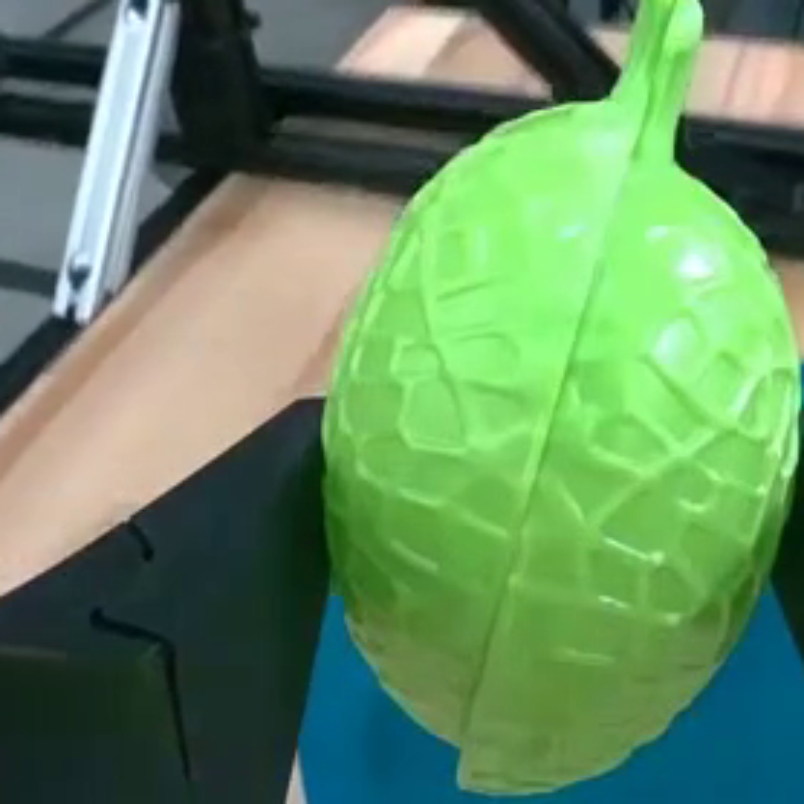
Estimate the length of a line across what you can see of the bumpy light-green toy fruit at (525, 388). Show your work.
Real size ≈ 4.6 cm
Opposite edges: (325, 445), (787, 315)
Apparent size = √((787 − 325)² + (445 − 315)²) = 480 px
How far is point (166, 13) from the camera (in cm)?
39.4
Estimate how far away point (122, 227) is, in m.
0.394
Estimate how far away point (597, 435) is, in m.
0.078
